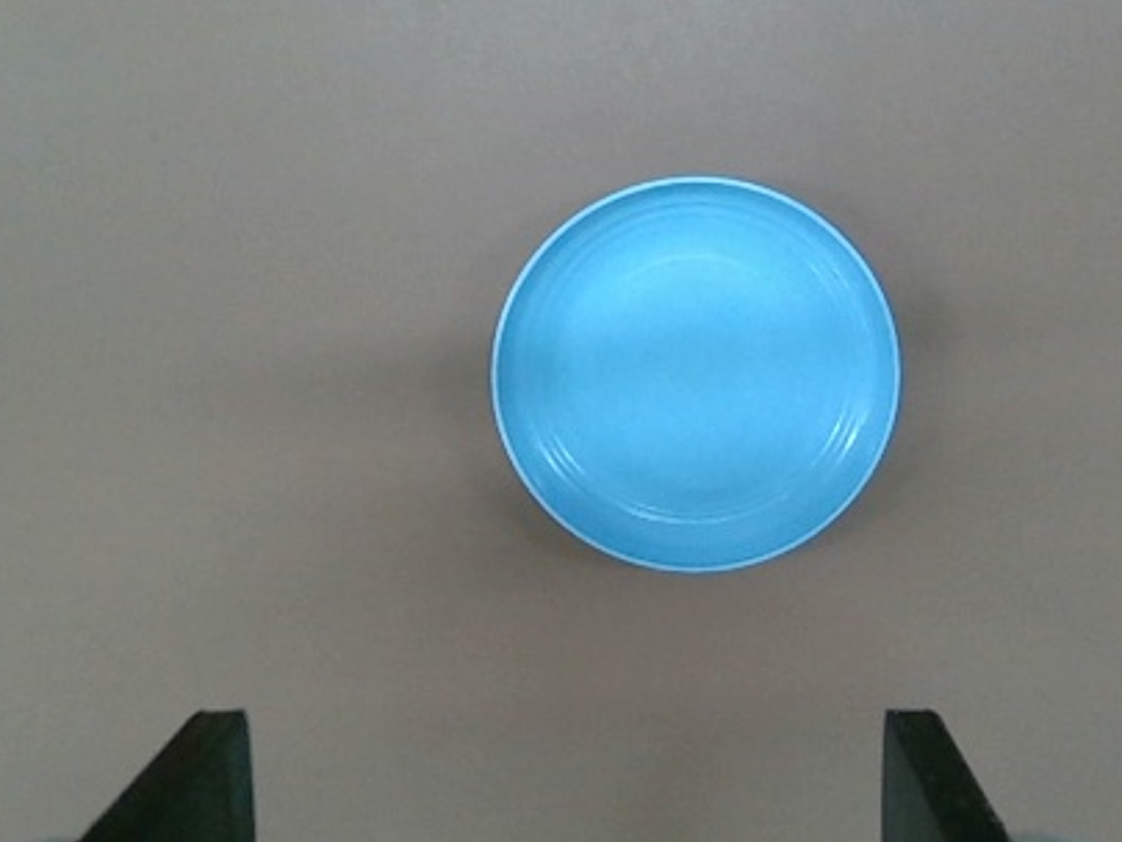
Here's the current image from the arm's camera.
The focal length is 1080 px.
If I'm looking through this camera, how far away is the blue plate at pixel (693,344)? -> 534 mm.
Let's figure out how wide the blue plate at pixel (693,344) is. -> 196 mm.
